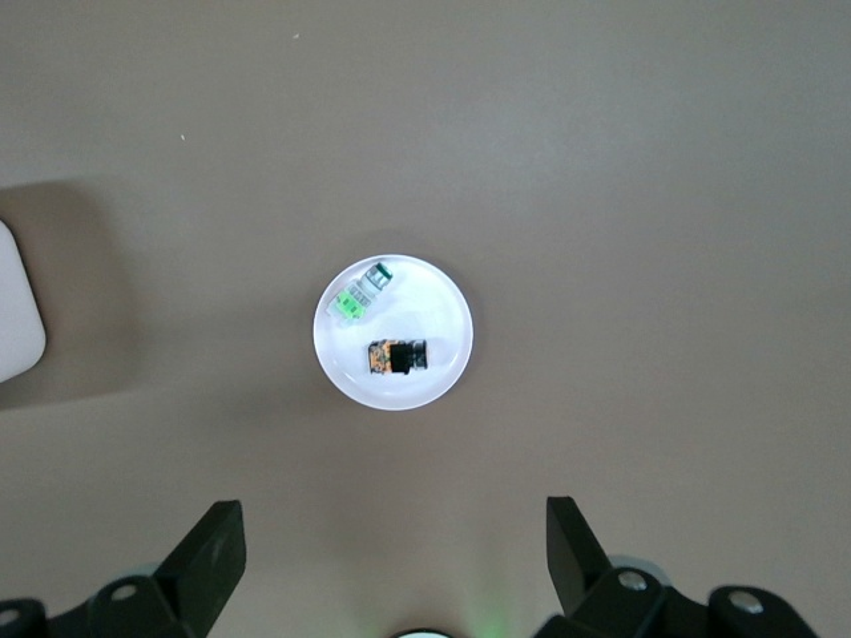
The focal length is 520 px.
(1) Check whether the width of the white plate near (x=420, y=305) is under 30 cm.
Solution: Yep
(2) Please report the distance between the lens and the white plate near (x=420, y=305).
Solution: 60.1 cm
